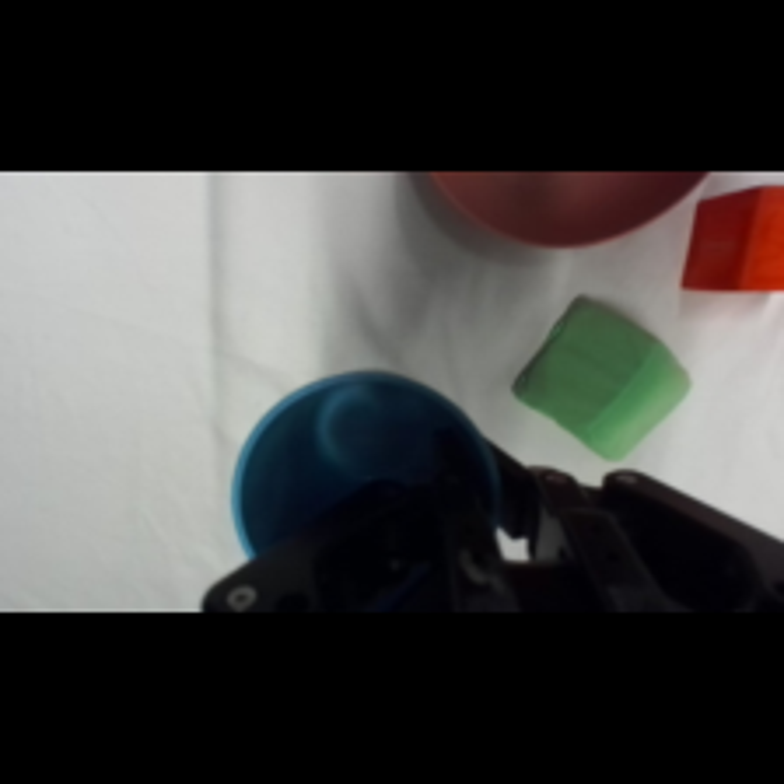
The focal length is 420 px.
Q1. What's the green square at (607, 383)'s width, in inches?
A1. about 3.8 in

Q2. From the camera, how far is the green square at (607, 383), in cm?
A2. about 27.6 cm

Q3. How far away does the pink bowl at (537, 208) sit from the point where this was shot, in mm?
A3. about 274 mm

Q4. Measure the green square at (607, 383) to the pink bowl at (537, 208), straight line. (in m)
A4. about 0.123 m

